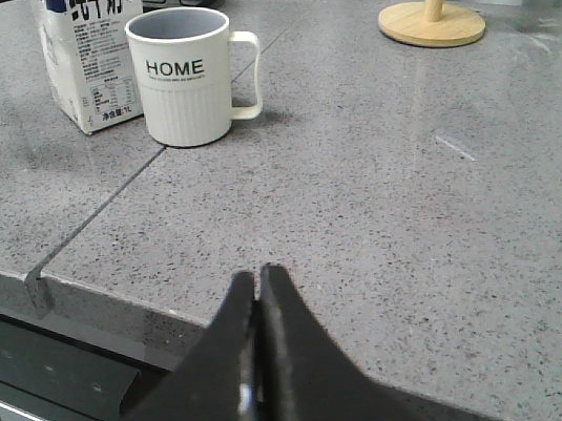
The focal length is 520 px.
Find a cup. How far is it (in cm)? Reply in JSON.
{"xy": [180, 45], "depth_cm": 38.5}
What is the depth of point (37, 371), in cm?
39.8
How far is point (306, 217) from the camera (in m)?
0.358
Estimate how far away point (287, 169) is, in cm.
40.9
